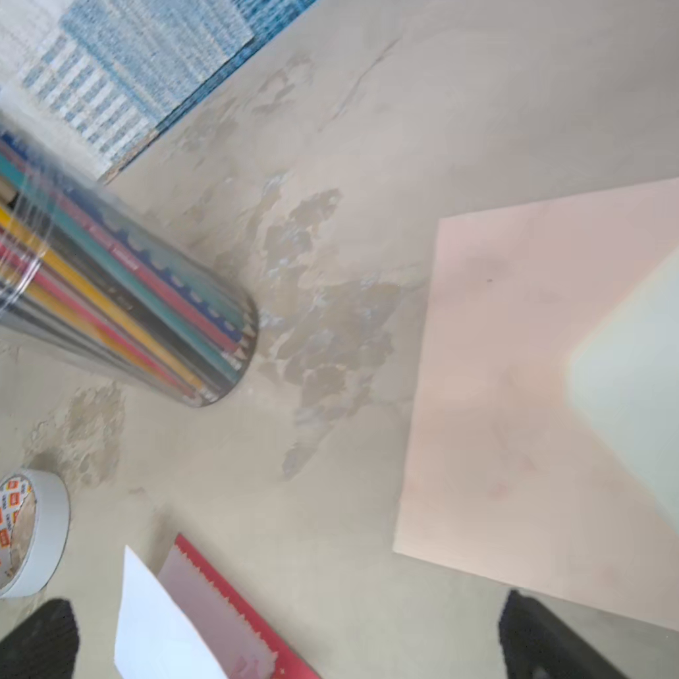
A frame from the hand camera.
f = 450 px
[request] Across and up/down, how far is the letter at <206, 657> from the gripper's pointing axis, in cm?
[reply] It's 3.6 cm to the left and 11.0 cm down.
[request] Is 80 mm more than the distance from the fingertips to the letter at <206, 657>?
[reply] no
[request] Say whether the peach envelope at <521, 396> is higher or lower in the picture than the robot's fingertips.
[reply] In the picture, the peach envelope at <521, 396> appears higher than the robot's fingertips.
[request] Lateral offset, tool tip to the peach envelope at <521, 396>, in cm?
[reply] 10.2 cm to the right or so.
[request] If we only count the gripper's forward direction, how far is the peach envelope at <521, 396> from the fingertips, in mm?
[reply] I'd say 106 mm.
